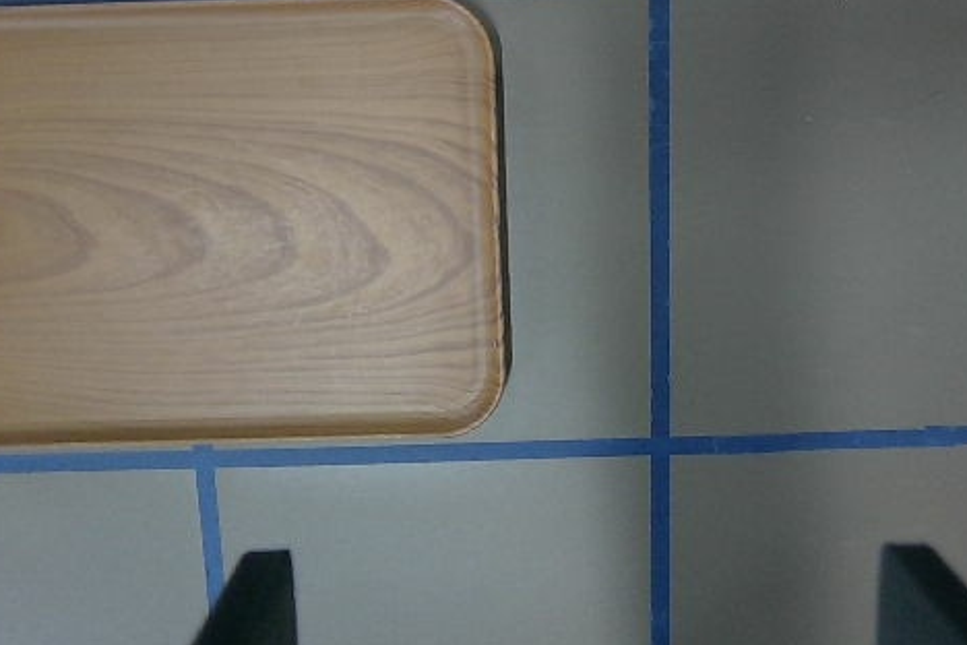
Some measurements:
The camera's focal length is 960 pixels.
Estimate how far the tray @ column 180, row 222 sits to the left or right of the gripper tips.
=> 7.0 in left
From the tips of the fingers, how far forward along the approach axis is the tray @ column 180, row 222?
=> 12.9 in
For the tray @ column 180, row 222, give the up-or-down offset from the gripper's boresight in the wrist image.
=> 1.0 in up
